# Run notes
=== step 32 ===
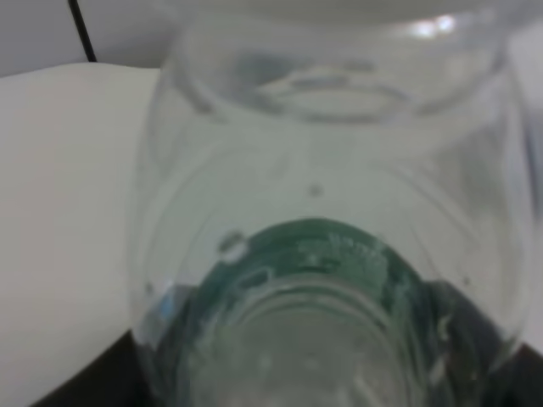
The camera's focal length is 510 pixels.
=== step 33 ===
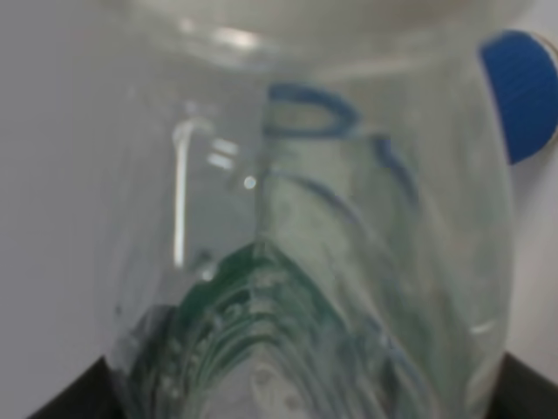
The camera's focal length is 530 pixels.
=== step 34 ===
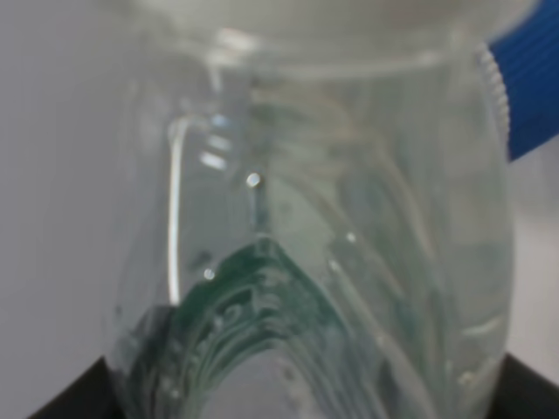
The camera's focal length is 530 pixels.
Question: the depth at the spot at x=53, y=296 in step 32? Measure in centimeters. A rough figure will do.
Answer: 15

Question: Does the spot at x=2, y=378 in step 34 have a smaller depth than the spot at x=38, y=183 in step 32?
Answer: No.

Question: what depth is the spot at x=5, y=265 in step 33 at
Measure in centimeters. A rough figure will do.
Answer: 31

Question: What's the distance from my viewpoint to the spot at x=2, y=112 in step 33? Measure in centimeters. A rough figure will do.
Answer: 31

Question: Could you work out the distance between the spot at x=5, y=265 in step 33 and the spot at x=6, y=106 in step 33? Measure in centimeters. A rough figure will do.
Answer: 9

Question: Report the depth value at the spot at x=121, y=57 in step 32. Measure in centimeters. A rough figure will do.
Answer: 27

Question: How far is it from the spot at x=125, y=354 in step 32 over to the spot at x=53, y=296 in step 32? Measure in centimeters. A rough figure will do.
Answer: 6

